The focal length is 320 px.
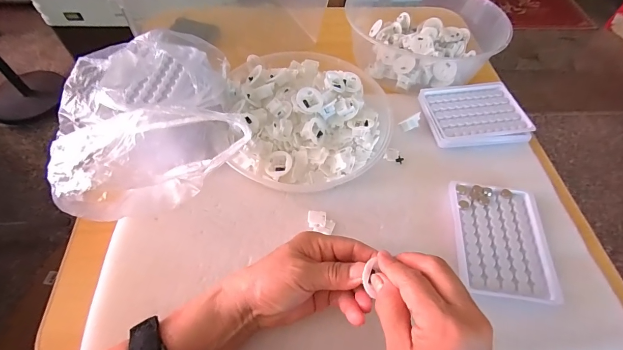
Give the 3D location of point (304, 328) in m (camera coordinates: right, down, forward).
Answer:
(-0.007, 0.146, 0.305)

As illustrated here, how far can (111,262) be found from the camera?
1.019ft

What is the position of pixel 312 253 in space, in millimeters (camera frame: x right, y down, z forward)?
(1, 68, 277)

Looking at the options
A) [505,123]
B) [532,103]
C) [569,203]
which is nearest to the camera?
[569,203]

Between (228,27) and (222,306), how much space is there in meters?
0.45

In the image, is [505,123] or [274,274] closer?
[274,274]

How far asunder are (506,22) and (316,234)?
0.43 metres

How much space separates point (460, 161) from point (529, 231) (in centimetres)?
10.7

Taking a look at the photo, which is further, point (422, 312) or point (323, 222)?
point (323, 222)

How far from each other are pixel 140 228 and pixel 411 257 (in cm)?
27.3

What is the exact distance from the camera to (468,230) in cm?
35.2

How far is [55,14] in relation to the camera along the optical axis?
1093 millimetres

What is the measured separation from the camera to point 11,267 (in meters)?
1.05

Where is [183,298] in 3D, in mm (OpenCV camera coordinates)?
(-124, 120, 310)

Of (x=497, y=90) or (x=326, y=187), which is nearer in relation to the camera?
(x=326, y=187)

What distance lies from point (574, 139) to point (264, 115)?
162.0 centimetres

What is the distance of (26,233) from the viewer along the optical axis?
108.6 centimetres

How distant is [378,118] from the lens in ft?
1.38

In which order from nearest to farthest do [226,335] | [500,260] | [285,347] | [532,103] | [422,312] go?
1. [422,312]
2. [226,335]
3. [285,347]
4. [500,260]
5. [532,103]

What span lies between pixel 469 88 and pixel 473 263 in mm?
267

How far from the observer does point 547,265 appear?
0.33 m

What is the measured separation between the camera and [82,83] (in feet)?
1.04

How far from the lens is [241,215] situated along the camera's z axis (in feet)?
1.19
